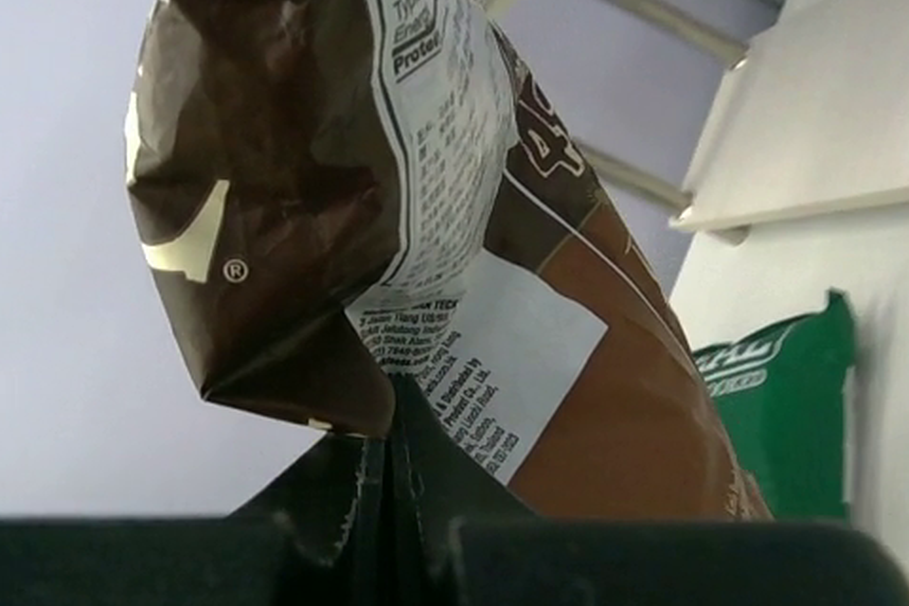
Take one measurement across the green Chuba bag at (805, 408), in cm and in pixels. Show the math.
True size ≈ 13.2 cm
Edges: (769, 327), (849, 506)
Size in pixels = sqrt((849 - 769)^2 + (506 - 327)^2) = 196 px
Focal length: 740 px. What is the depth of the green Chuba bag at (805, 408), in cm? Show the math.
Depth = focal length * true size / size in pixels = 740 * 13.2 / 196 = 49.8 cm
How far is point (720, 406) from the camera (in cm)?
53.9
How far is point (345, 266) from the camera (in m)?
0.106
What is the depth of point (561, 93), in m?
0.815
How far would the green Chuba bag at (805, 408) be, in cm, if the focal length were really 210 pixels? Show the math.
Depth = focal length * true size / size in pixels = 210 * 13.2 / 196 = 14.1 cm
